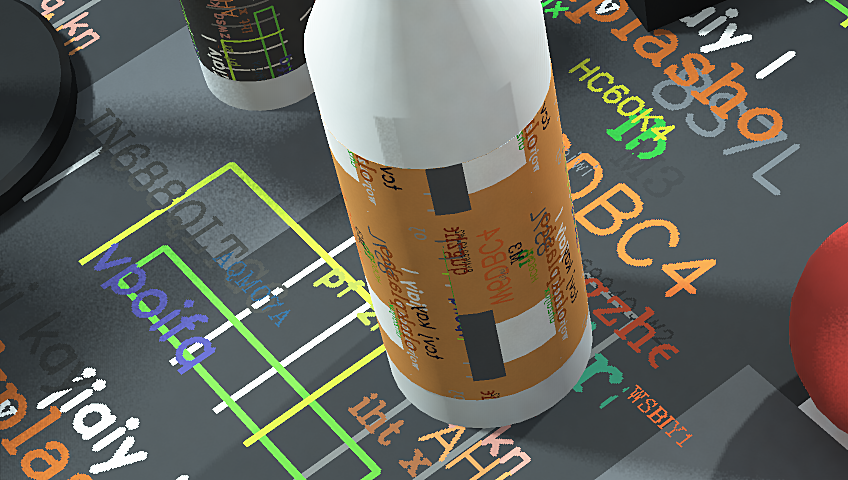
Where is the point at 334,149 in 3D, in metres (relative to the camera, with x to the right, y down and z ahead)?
(-0.024, -0.025, 0.608)

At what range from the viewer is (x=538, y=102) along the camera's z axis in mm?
594

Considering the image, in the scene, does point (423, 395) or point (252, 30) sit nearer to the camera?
point (423, 395)

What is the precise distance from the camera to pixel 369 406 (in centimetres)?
69.2

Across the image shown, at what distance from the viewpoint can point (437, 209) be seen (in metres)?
0.60

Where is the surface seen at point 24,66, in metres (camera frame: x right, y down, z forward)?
(-0.142, -0.062, 0.793)

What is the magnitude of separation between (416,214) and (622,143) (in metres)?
0.16

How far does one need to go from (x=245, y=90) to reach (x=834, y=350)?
0.25 m

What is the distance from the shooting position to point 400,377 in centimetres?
68.4

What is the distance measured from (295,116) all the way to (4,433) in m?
0.15

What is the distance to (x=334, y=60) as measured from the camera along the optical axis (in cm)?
57.8

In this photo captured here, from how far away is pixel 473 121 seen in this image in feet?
1.90

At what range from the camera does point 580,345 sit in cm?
67.9

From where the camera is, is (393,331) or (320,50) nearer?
(320,50)

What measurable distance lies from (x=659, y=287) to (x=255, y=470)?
14.0 cm

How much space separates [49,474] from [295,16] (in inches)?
6.95

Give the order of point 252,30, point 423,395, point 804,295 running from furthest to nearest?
point 252,30
point 423,395
point 804,295

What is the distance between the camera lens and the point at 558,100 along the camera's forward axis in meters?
0.76

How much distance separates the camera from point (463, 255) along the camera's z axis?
61.6 centimetres

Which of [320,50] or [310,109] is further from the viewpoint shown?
[310,109]

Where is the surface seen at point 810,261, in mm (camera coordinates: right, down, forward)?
(111, 6, 639)

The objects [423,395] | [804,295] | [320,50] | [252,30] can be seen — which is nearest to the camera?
[320,50]

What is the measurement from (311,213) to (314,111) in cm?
4.7
